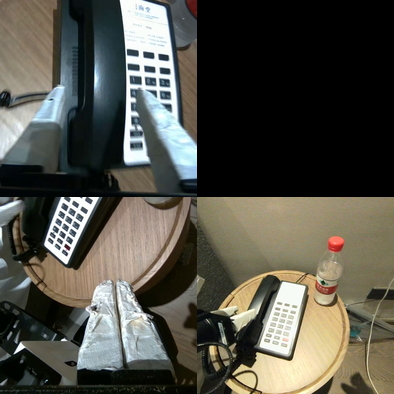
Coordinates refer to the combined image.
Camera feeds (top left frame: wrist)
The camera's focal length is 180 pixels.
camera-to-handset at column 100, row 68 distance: 14.9 cm
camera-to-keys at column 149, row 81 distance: 21.0 cm
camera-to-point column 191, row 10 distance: 24.9 cm
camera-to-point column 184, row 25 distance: 26.6 cm
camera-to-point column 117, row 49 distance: 15.7 cm
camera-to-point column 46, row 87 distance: 20.9 cm
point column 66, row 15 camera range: 18.5 cm
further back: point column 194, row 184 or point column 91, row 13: point column 91, row 13
